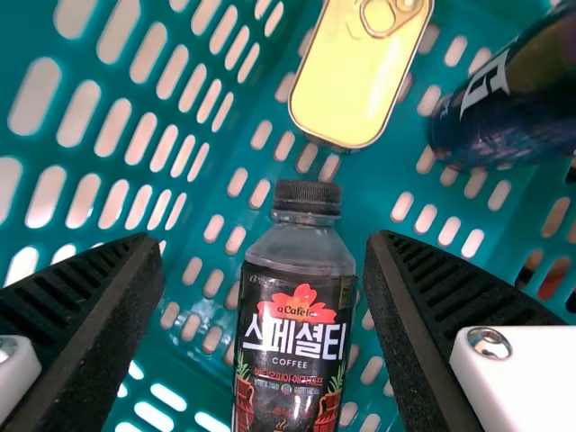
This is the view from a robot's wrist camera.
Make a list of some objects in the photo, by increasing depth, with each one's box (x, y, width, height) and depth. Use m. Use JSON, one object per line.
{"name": "dark blue can", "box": [428, 0, 148, 170], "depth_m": 0.132}
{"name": "green plastic basket", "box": [0, 0, 576, 432], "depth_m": 0.172}
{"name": "yellow sardine can", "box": [289, 0, 144, 150], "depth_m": 0.192}

